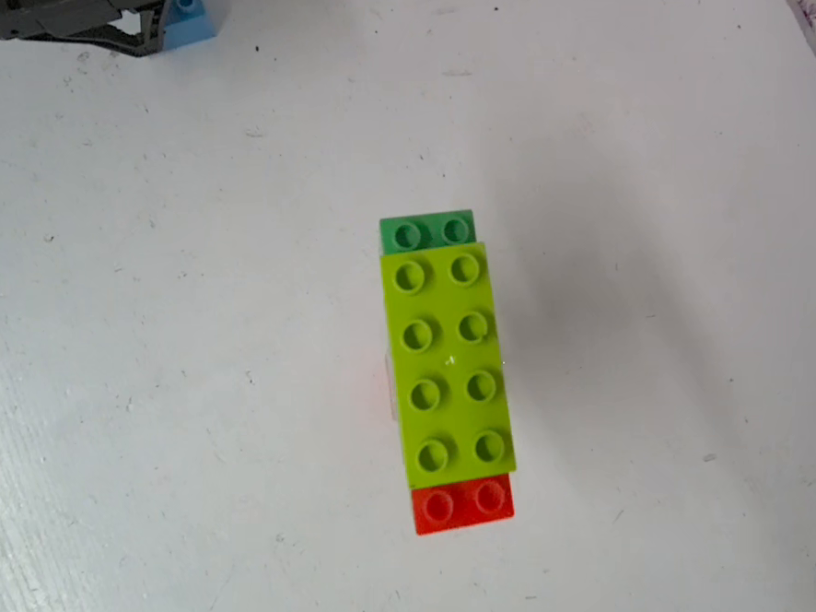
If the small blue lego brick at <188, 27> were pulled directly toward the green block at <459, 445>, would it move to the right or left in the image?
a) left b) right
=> b
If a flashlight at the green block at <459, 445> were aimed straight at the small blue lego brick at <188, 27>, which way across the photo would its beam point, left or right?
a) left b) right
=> a
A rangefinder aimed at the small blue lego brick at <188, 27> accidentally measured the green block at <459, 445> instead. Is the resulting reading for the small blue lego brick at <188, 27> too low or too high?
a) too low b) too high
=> a
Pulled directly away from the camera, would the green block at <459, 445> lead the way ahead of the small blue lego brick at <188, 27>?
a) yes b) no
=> b
